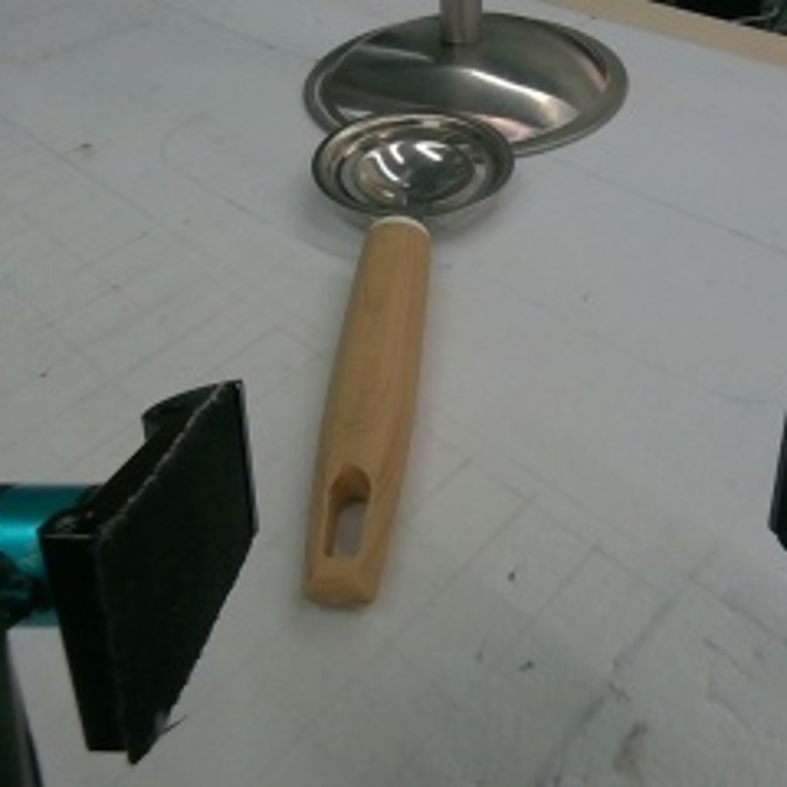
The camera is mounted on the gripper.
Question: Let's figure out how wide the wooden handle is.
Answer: Somewhere near 2.2 cm.

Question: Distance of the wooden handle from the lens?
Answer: That's 17.6 cm.

